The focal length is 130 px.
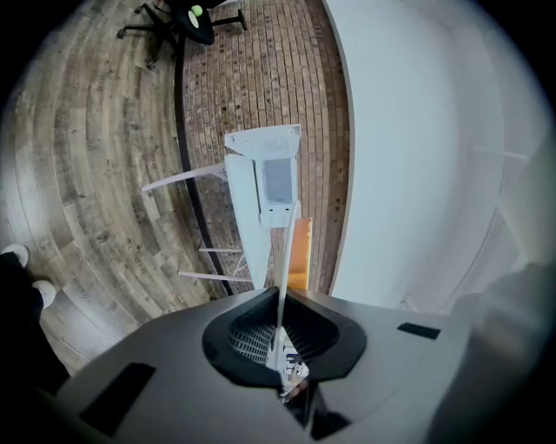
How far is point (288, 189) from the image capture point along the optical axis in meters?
0.800

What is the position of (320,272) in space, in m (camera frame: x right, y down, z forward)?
(0.483, 0.573, 1.403)

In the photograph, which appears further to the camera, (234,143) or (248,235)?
(248,235)

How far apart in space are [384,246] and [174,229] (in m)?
1.891

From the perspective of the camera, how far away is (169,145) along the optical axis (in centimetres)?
82.8

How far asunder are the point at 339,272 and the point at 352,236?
43.3 centimetres

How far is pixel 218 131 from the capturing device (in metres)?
0.886

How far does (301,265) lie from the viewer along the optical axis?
0.331 feet

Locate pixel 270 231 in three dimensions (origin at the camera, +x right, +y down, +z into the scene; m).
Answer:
(-0.067, 0.089, 1.234)

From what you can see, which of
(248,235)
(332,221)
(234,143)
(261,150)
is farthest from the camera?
(332,221)

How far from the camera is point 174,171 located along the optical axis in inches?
35.91

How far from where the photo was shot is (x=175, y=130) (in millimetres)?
858

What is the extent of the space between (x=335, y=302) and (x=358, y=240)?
3.910 ft

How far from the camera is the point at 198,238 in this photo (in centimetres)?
120.3

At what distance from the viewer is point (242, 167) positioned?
1.873 feet

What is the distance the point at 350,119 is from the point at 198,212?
1.511m

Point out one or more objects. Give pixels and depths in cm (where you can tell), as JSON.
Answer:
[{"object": "toast", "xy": [301, 252], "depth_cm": 10.5}, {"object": "plate", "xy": [284, 261]}]

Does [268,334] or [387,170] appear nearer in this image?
[268,334]
